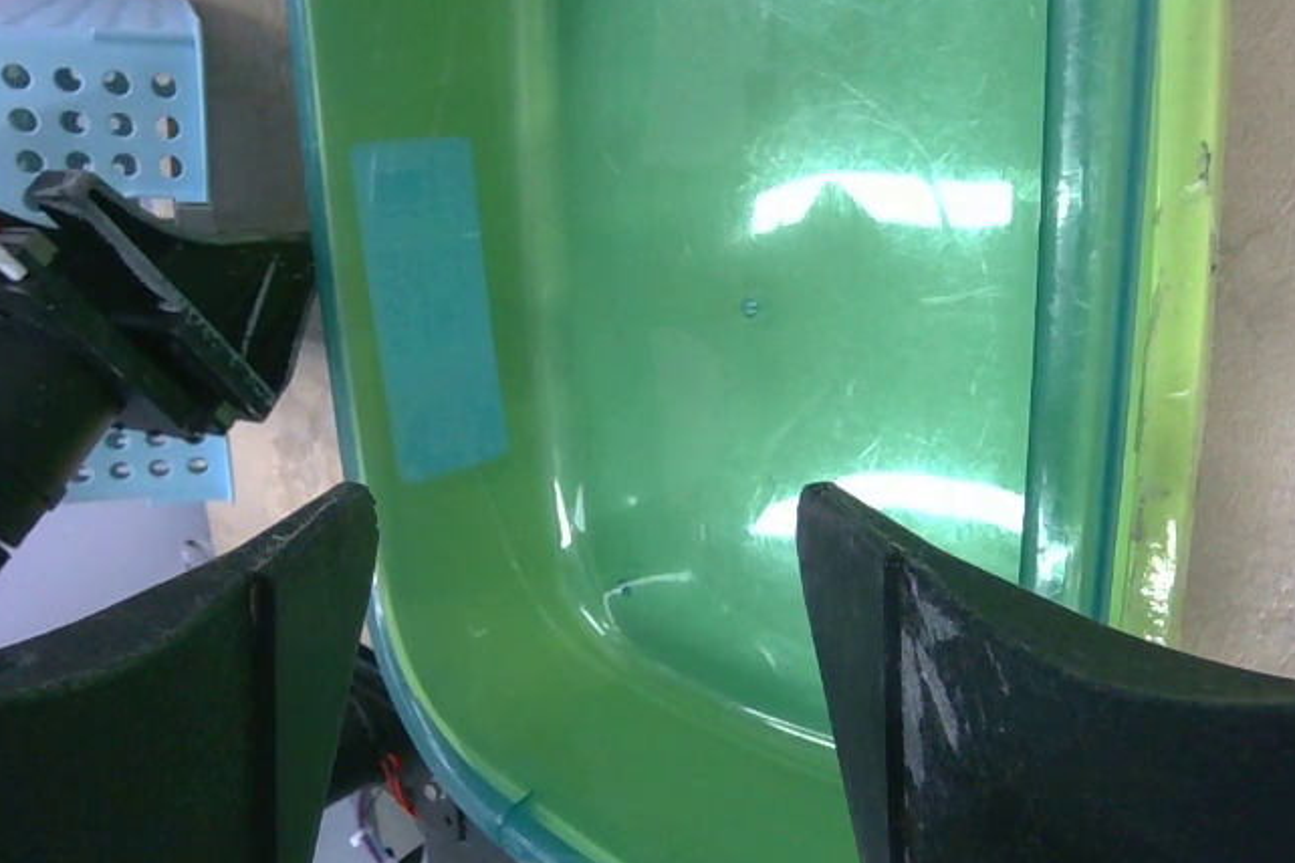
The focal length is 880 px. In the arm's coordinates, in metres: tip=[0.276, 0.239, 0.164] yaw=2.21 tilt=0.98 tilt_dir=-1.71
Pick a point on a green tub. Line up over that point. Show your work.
Green tub: pixel (765, 168)
Spot straight below the gripper: (971, 365)
Offset right in the image: about -0.072 m
Offset up in the image: about 0.054 m
Image right, in the arm's axes = (cos(yaw), sin(yaw)) = (cos(2.21), sin(2.21)) = (-0.597, 0.803)
Image up, in the arm's axes = (-sin(yaw), cos(yaw)) = (-0.803, -0.597)
Move = offset right * image right + offset up * image up = -0.072 * (-0.597, 0.803) + 0.054 * (-0.803, -0.597) = (0.000, -0.090) m
Goal = tip + move = (0.276, 0.239) + (0.000, -0.090) = (0.276, 0.149) m
Length of the move = sqrt(0.000^2 + (-0.090)^2) = 0.090 m
Already lined up (within 0.02 m)? 0.090 >= 0.02, so no
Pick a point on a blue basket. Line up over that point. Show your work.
Blue basket: pixel (71, 67)
Spot straight below the gripper: (971, 365)
Offset right in the image: about -0.381 m
Offset up in the image: about 0.100 m
Image right, in the arm's axes = (cos(yaw), sin(yaw)) = (cos(2.21), sin(2.21)) = (-0.597, 0.803)
Image up, in the arm's axes = (-sin(yaw), cos(yaw)) = (-0.803, -0.597)
Move = offset right * image right + offset up * image up = -0.381 * (-0.597, 0.803) + 0.100 * (-0.803, -0.597) = (0.147, -0.366) m
Goal = tip + move = (0.276, 0.239) + (0.147, -0.366) = (0.423, -0.127) m
Length of the move = sqrt(0.147^2 + (-0.366)^2) = 0.394 m
Already lined up (within 0.02 m)? 0.394 >= 0.02, so no
